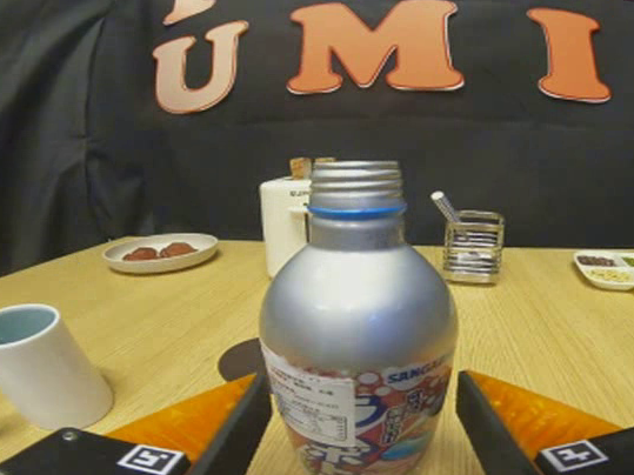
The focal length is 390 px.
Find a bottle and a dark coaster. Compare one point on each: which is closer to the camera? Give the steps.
Bottle: pixel (359, 328), depth ~ 11.4 cm
Dark coaster: pixel (242, 359), depth ~ 30.1 cm
Comparison: 11.4 < 30.1
Answer: bottle
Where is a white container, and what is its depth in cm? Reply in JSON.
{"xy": [284, 222], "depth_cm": 49.9}
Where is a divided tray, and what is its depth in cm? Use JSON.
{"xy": [631, 269], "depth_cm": 47.9}
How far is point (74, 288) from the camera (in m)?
0.480
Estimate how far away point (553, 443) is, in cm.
8.7
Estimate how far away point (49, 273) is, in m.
0.558
